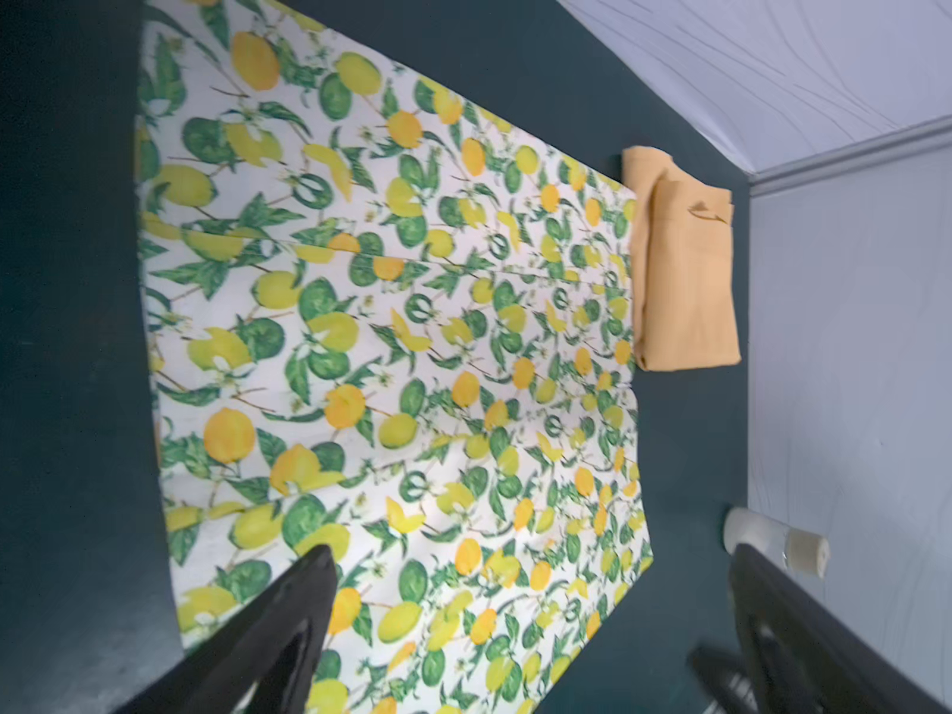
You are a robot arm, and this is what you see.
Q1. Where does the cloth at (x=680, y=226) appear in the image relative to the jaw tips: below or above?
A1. above

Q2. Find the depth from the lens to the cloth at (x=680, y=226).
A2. 41cm

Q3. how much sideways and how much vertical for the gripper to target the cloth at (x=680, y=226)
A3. 16cm right; 1cm up

